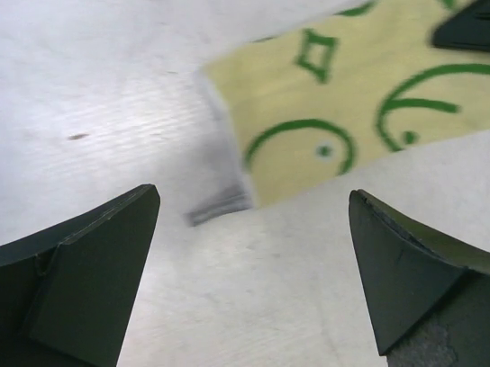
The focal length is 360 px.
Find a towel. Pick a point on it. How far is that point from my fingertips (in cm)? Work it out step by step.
Where the fingertips would meet: at (251, 196), depth ≈ 14.9 cm
Towel: at (352, 88), depth ≈ 30.3 cm
Ahead = object depth - fingertip depth = 30.3 - 14.9 = 15.4 cm
Right of the fingertips ≈ 8.1 cm
Down from the fingertips ≈ -7.4 cm
Total distance = sqrt(ahead^2 + right^2 + down^2) = sqrt(15.4^2 + 8.1^2 + (-7.4)^2) = 18.9 cm
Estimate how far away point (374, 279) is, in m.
0.115
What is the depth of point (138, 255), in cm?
12.8
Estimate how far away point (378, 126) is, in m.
0.311
